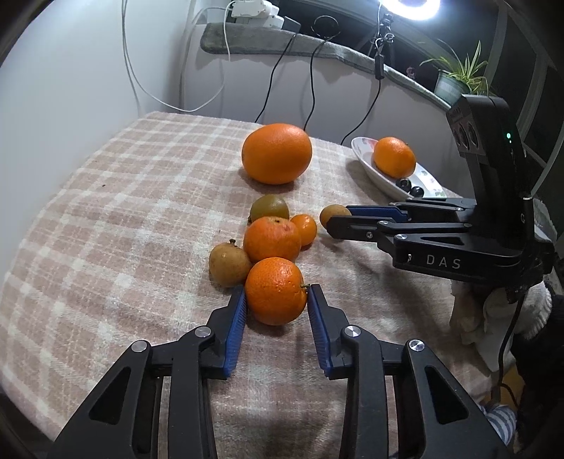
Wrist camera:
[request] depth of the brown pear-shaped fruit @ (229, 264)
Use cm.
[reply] 12.4
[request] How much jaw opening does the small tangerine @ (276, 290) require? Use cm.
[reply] 3.1
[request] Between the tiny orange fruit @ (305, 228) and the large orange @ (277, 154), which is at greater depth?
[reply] large orange
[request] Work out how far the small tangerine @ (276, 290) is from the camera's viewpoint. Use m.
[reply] 0.103
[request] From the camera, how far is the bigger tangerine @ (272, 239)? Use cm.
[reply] 13.0
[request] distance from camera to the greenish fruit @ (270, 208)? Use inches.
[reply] 6.5
